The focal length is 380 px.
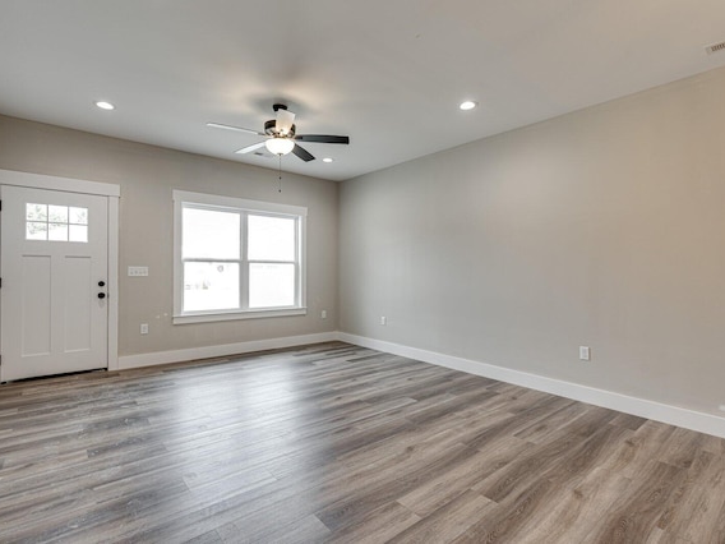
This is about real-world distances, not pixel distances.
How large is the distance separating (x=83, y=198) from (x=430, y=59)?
13.5 ft

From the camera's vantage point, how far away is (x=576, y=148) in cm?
367

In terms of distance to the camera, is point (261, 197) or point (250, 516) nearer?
point (250, 516)

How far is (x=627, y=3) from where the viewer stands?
219cm

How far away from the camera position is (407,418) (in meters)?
3.16

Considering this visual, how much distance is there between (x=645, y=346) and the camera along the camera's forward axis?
128 inches

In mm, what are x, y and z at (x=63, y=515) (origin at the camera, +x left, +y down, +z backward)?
(1486, 1208, -1890)

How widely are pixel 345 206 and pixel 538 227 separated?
3.37 meters

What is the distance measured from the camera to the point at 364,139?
4.51 metres

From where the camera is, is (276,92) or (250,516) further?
(276,92)

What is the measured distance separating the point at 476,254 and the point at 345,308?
2.72 meters

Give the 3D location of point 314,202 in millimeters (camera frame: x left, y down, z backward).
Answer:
(797, -1165, -6351)

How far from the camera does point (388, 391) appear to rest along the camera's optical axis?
3.84m

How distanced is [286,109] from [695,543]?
159 inches

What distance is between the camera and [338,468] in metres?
2.35

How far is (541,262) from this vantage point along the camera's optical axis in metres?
3.93

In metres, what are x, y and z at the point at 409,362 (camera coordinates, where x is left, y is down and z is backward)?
(-0.63, 1.21, -5.08)

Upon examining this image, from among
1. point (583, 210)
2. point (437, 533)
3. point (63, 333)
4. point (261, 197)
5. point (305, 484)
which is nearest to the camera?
point (437, 533)

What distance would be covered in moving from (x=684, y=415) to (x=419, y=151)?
12.5ft

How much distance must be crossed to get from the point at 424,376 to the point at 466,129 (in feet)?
9.29

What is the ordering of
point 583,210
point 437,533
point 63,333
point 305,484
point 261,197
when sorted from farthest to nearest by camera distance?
1. point 261,197
2. point 63,333
3. point 583,210
4. point 305,484
5. point 437,533

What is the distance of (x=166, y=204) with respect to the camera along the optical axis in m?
4.97

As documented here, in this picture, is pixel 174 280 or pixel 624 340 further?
pixel 174 280
